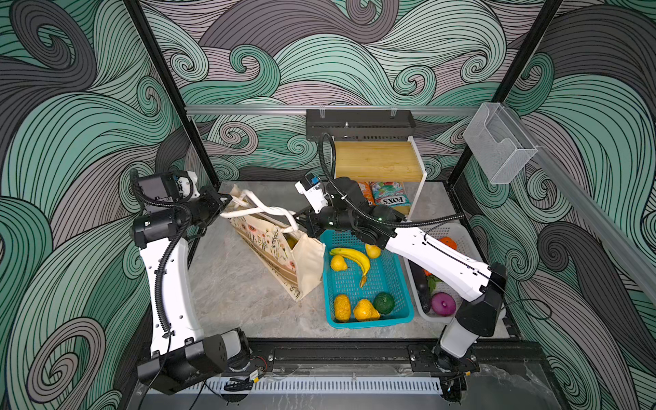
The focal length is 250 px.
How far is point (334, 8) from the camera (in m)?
0.736
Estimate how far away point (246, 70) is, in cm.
87.5
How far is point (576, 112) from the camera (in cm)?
66.0
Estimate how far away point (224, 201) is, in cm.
66.1
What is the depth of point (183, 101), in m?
0.952
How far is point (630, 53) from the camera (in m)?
0.549
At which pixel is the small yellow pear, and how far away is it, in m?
(338, 262), 0.909 m
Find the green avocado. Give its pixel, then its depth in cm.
(383, 303), 80.7 cm
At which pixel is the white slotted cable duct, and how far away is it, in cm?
(249, 385), 72.7 cm
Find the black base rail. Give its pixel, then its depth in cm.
(264, 356), 74.4 cm
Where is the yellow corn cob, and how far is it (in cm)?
(342, 308), 79.9 cm
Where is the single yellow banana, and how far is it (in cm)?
(356, 256), 91.3 cm
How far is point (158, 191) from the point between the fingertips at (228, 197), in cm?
22.0
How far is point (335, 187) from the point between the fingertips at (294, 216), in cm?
22.7
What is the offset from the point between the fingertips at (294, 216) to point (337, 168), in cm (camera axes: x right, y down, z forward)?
12.8, -14.9, 13.1
